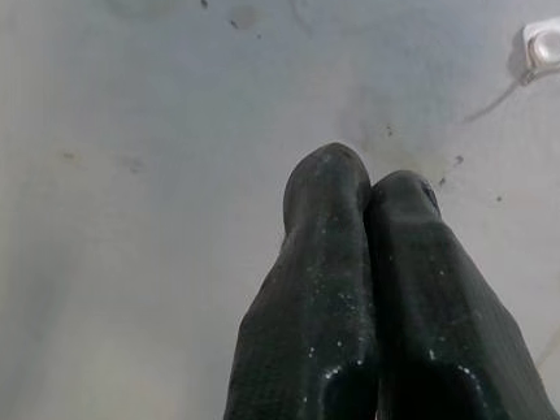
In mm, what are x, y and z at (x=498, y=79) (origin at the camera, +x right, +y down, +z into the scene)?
(187, -111, 432)

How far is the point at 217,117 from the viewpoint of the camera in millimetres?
514

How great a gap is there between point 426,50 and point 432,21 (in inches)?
0.94

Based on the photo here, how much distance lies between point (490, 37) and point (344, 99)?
13.5cm

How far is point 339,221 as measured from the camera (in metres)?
0.075

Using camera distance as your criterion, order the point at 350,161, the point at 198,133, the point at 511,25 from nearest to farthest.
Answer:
the point at 350,161 → the point at 511,25 → the point at 198,133

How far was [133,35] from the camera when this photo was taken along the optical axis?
1.684 ft

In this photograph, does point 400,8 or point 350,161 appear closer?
point 350,161

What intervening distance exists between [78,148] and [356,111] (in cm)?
29.8

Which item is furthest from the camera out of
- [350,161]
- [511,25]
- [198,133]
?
[198,133]

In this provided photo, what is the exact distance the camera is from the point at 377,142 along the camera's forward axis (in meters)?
0.477

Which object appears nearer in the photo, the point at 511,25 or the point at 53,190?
the point at 511,25

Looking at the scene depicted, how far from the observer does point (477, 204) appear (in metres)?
0.470

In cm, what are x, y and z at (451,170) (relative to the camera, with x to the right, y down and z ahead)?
(15.6, -3.5, 46.6)

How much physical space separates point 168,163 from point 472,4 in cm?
32.4

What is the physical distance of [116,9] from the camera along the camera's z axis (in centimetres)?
51.1

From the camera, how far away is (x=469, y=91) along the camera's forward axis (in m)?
0.442

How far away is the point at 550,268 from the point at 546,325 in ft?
0.193

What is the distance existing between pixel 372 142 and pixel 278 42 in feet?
0.411

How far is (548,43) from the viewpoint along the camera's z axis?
412mm

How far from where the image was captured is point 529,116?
1.424 ft

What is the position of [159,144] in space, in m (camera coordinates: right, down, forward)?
(-0.121, -0.066, 0.541)

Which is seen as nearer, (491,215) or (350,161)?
(350,161)
